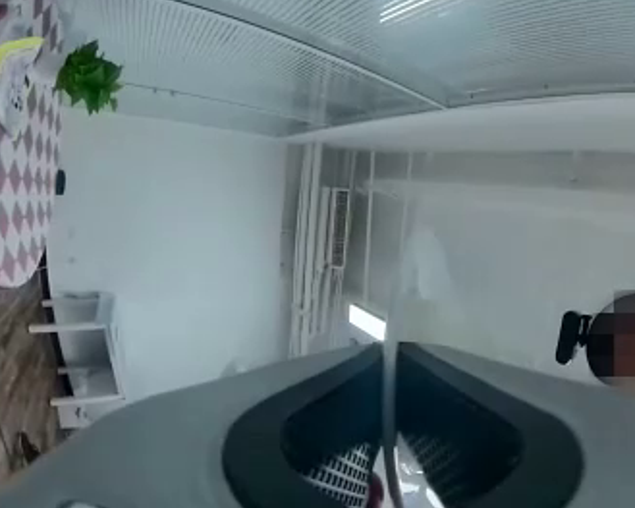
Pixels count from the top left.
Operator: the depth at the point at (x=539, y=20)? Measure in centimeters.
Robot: 45.4
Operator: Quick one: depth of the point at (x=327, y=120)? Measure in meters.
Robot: 2.092
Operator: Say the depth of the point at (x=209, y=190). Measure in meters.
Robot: 3.161
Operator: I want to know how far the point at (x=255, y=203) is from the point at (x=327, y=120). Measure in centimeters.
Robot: 166.7
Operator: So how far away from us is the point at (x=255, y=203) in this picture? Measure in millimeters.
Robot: 3498
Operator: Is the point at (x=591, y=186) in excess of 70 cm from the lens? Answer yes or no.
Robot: yes
